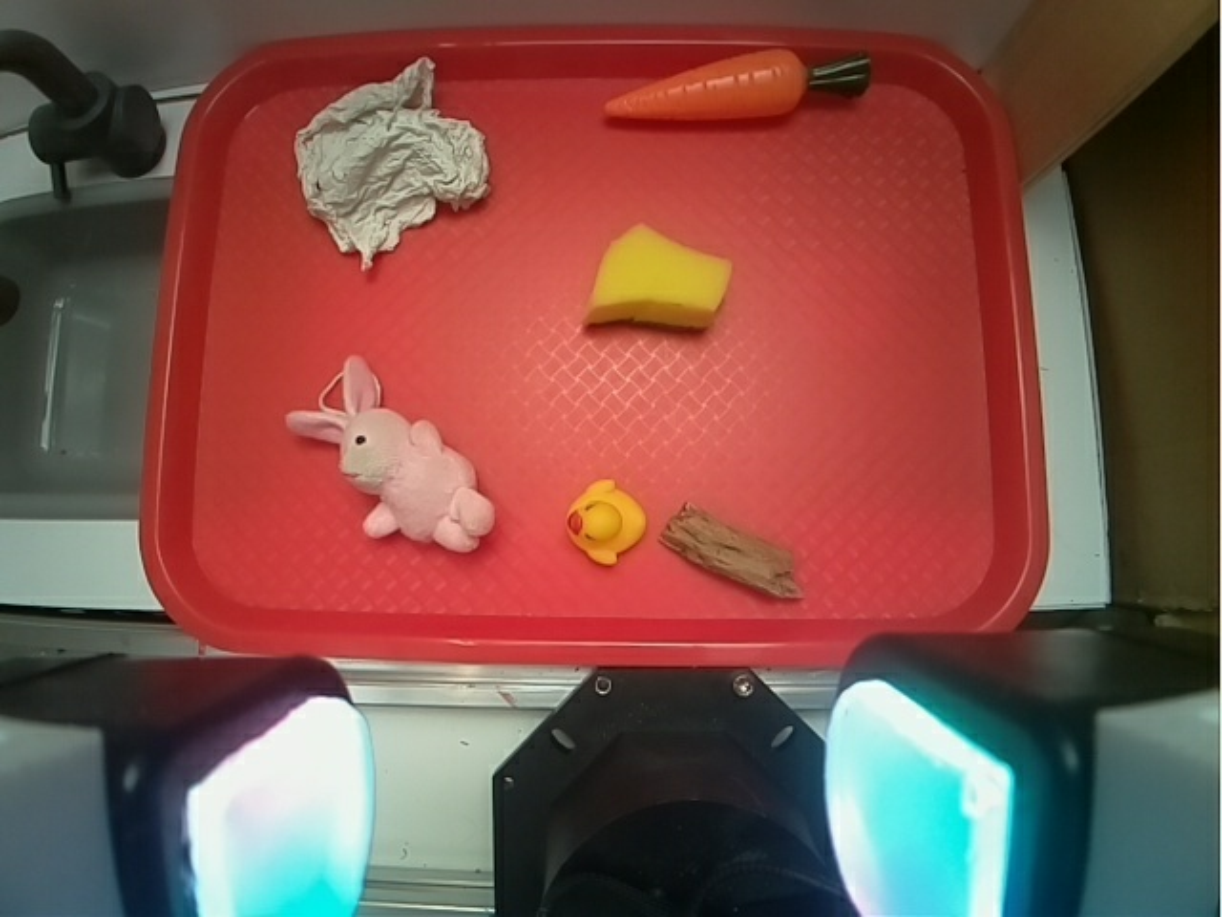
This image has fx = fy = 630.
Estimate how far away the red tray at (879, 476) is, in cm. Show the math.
Physical size ≈ 43.3 cm
Edges: (157, 346), (1033, 346)
Apparent size = 1033 - 157 = 876 px
Distance = focal length * physical size / apparent size = 630 * 43.3 / 876 = 31.1 cm
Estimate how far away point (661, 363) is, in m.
0.31
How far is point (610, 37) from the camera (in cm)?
31.2
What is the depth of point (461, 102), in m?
0.33
